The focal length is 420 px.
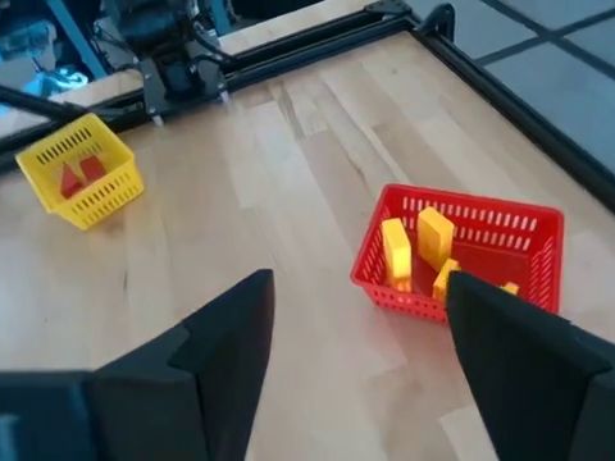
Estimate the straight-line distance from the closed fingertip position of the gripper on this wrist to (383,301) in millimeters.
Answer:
258

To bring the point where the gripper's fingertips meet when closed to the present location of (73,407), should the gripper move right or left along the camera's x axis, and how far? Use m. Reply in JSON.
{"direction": "left", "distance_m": 0.035}

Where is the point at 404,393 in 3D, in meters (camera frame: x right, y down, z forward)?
(0.074, 0.125, 0.315)

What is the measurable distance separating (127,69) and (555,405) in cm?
82.9

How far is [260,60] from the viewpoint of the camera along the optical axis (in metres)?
0.666

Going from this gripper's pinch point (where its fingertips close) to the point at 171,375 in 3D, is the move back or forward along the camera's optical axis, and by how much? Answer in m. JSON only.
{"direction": "back", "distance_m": 0.050}

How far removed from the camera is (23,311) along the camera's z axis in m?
0.453

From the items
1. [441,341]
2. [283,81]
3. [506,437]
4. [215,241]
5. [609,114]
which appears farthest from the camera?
[609,114]

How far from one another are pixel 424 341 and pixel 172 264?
27.3 centimetres

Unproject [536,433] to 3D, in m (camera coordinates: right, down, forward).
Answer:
(0.040, 0.036, 0.071)

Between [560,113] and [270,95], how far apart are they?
5.033ft

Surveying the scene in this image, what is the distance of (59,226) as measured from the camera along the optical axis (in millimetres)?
528

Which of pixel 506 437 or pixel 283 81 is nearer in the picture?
pixel 506 437

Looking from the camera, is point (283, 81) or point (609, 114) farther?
point (609, 114)

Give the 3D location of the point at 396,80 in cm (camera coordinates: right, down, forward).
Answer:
(12.6, -21.3, 58.3)

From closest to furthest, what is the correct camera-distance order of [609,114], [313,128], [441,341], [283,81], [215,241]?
[441,341] → [215,241] → [313,128] → [283,81] → [609,114]

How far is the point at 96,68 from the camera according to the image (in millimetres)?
1781

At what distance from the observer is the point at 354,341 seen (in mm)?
355

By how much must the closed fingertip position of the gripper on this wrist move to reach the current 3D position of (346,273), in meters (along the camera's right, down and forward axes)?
(0.025, 0.024, 0.295)

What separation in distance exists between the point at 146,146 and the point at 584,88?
1868 mm

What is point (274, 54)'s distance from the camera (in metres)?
0.668

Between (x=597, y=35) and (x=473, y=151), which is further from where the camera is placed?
(x=597, y=35)

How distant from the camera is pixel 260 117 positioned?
588mm

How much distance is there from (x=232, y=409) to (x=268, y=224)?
38.7 centimetres

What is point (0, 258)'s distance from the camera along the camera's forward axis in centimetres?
51.3

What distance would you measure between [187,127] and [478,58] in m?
1.849

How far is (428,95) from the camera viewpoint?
0.548 metres
